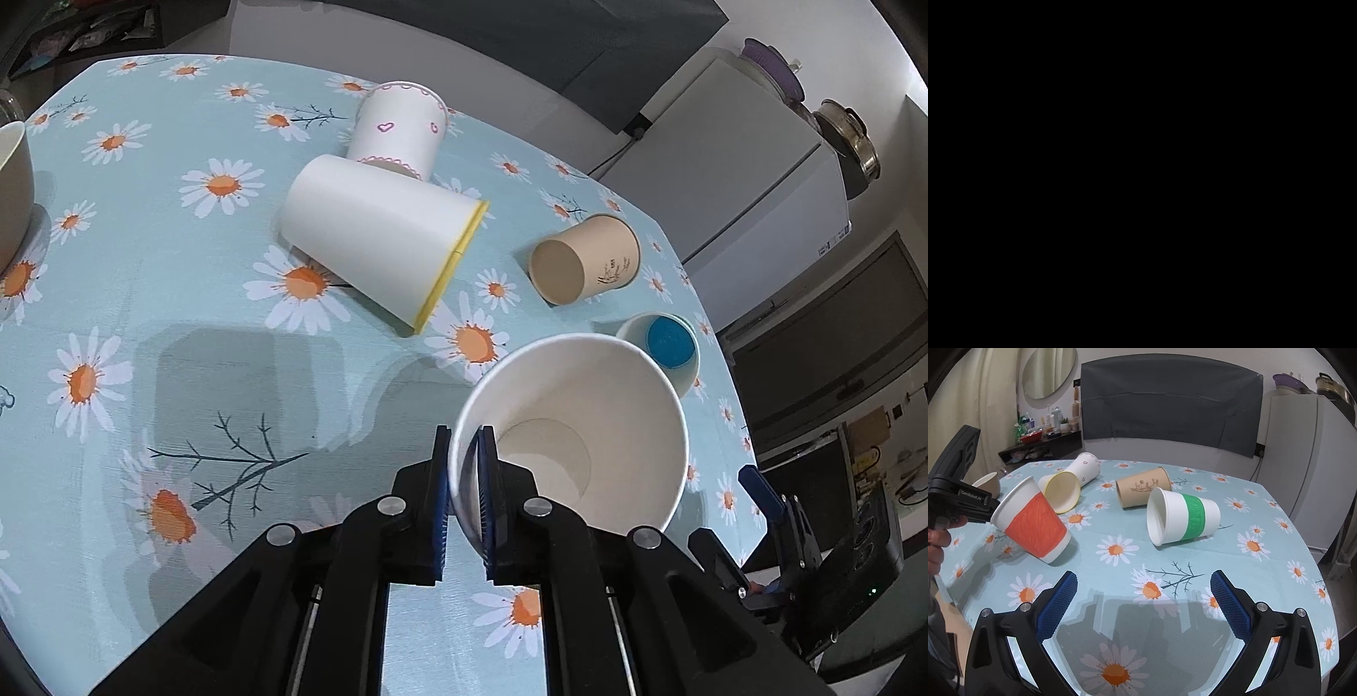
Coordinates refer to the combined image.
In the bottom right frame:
Input: In terms of distance from the camera, by what margin does point (1137,452) exceed point (1239,641)?
Output: 0.891 m
Input: Would point (1038,459) be more than 2 m from the camera in this shot? Reply YES or NO.
Output: NO
Input: Check: the daisy tablecloth at (1169,551) nearer than 0.52 m to camera? Reply YES or NO.
Output: YES
Input: Which has more distance from the camera: point (1102,576) or point (1154,423)?
Output: point (1154,423)
Input: What's the camera depth reading for point (1189,466)?
Output: 0.982 m
Input: Estimate how far point (1102,576) lies from the daisy tablecloth at (1169,551) in the physical scene.
Output: 0.094 m
